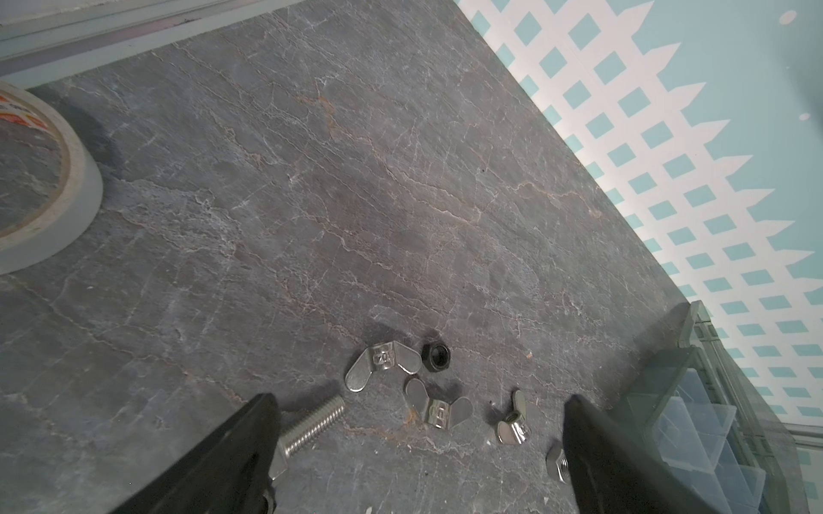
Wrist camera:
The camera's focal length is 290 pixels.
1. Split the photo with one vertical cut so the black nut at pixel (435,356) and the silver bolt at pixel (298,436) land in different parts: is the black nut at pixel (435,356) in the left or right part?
right
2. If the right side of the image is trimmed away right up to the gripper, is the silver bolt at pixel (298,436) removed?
no
